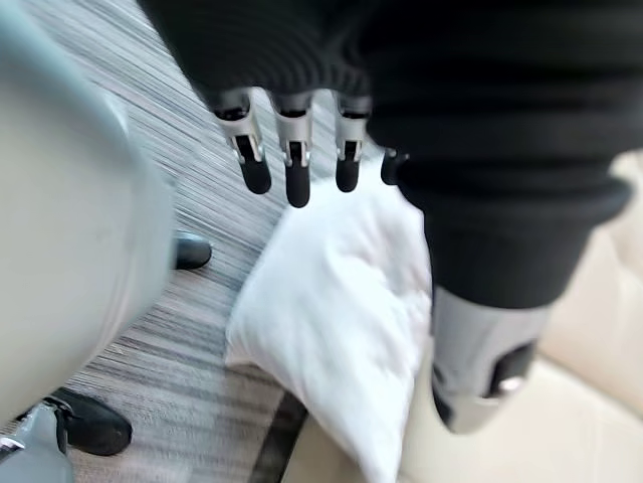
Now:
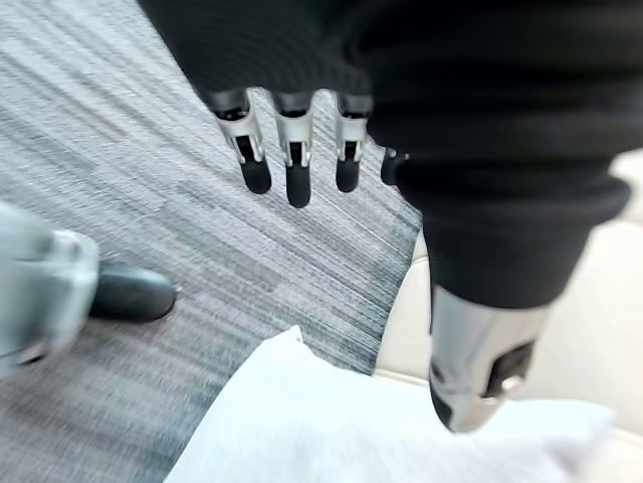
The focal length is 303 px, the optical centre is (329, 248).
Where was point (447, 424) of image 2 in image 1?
on the gripper
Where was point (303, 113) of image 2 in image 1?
on the gripper
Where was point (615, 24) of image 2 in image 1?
on the gripper
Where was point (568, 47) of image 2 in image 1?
on the gripper
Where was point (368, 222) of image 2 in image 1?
hidden
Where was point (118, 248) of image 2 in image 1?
hidden
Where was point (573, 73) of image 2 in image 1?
on the gripper
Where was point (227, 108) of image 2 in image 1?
on the gripper
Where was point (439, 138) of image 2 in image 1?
on the gripper
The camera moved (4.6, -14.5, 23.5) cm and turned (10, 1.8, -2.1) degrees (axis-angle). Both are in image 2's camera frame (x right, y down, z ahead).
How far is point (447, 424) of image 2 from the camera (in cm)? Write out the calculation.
Same point in image 1: it moves with the camera, so can't triangulate
Estimated depth ≈ 9.5 cm
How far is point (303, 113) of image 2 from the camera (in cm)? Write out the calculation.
Same point in image 1: it moves with the camera, so can't triangulate
Estimated depth ≈ 13.7 cm
